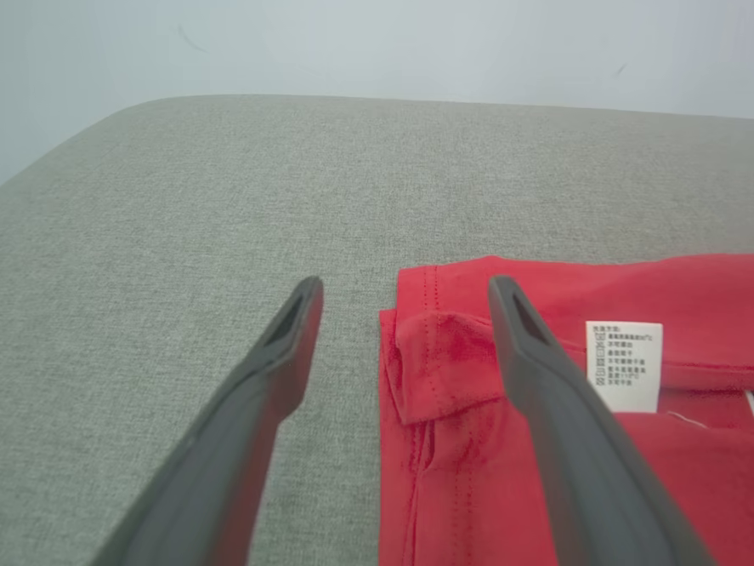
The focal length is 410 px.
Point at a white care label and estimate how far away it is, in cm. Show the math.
Pixel: (621, 341)
Edges: (624, 322), (624, 411)
Apparent span = 411 - 322 = 89 px
Physical span ≈ 3.2 cm
Distance from the camera = focal length · physical span / apparent span = 410 · 3.2 / 89 = 14.7 cm
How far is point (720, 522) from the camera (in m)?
0.128
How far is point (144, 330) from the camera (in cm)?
18.5
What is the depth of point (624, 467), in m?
0.061
